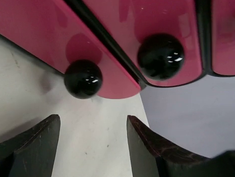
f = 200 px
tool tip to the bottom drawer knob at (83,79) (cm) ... 3.1
